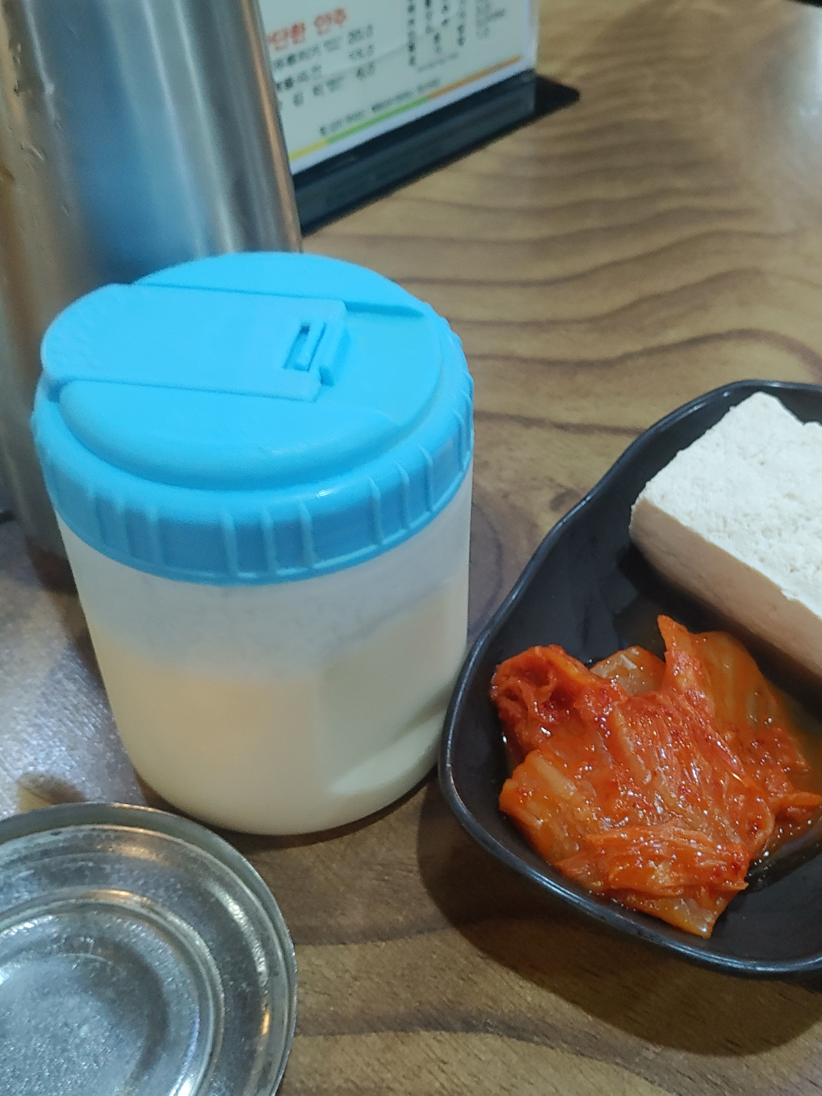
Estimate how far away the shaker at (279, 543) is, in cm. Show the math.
Opposite edges: (250, 251), (250, 831)
Actual span ≈ 14.0 cm
Apparent span = 831 − 251 = 580 px
Focal length ≈ 1100 px
Distance from the camera = focal length × actual span ÷ apparent span = 1100 × 14.0 ÷ 580 = 26.6 cm
